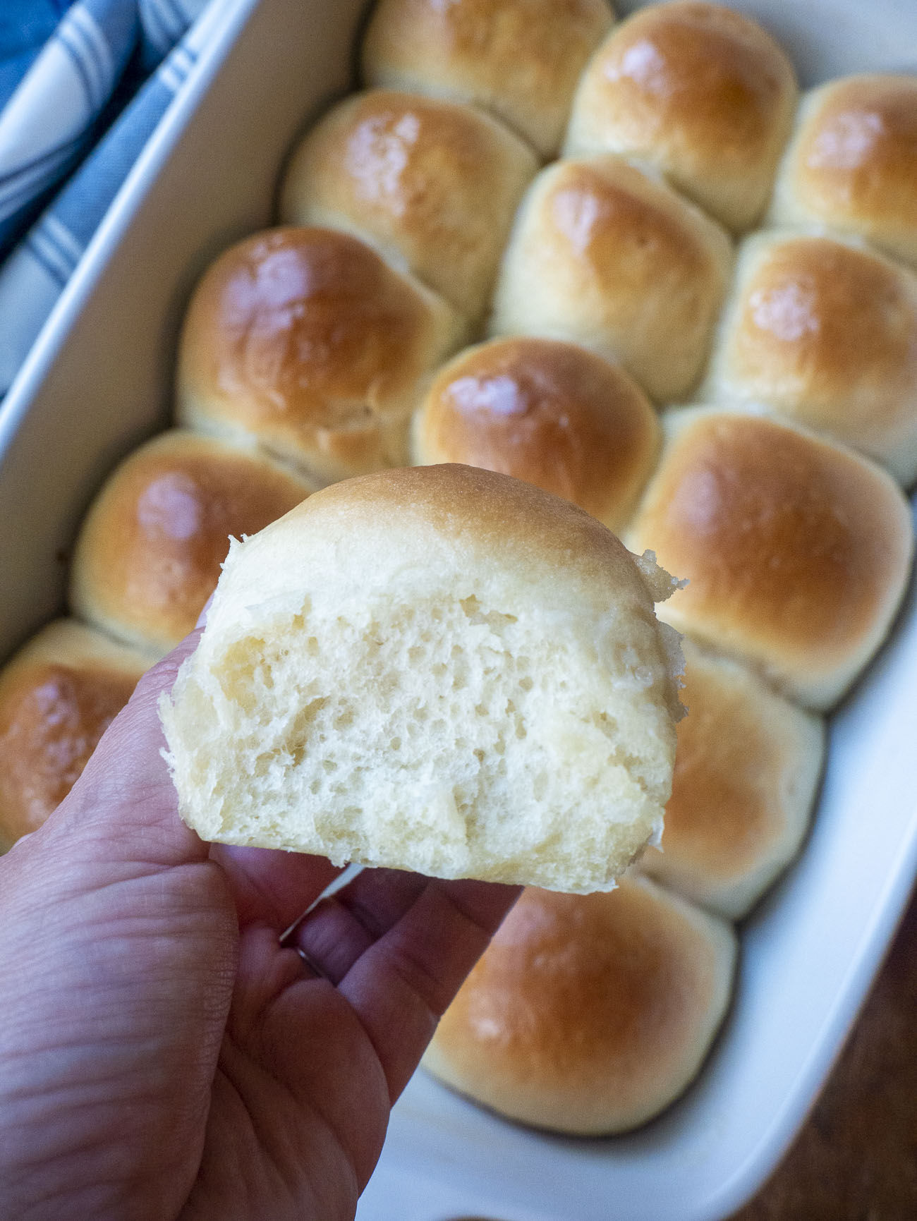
Please tell me the depth of the baked dinner roll at (431, 685) as seen from the camera. Answer: 195 millimeters
Guess how far point (487, 1008) is from the lens. Answer: 288 millimeters
What depth does the camera see point (277, 896) at? Answer: 269 millimeters
Distance of point (379, 1023) from the lens? Answer: 256 millimeters
What's the camera's distance to point (380, 987)? Answer: 260 millimeters
Distance, the baked dinner roll at (431, 685) to point (487, 1008)? Answer: 117 millimeters
